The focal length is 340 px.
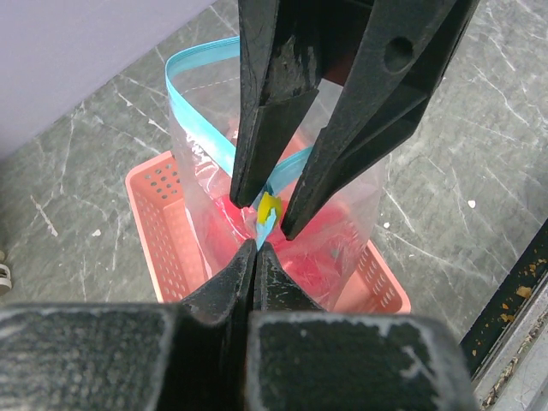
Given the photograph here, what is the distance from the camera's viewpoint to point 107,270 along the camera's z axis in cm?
44.7

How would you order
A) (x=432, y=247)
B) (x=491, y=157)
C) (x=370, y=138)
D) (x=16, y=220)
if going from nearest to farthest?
(x=370, y=138)
(x=432, y=247)
(x=491, y=157)
(x=16, y=220)

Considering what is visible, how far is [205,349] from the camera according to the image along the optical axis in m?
0.047

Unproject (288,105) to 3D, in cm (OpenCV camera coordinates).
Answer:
(0.6, -4.2, 13.7)

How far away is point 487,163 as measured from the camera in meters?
0.429

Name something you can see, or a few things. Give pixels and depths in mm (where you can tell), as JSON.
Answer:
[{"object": "zip-top bag", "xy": [342, 197]}, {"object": "teal zipper", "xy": [199, 118]}, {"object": "pink basket", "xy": [158, 223], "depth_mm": 428}]

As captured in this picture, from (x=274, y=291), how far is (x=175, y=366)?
5.7 cm

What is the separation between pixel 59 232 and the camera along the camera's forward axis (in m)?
0.489

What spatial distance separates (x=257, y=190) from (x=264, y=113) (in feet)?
0.123

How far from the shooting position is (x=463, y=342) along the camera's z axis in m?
0.351

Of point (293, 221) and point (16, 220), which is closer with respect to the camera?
point (293, 221)

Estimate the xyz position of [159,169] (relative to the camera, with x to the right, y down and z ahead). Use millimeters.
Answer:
(-142, -47, 418)

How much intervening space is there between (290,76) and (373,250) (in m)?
0.223

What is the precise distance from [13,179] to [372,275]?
58.9cm

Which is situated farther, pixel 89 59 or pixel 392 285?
pixel 89 59

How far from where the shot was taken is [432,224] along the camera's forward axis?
40.3 cm

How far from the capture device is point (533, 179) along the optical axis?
408mm

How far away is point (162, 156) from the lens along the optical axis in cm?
41.3
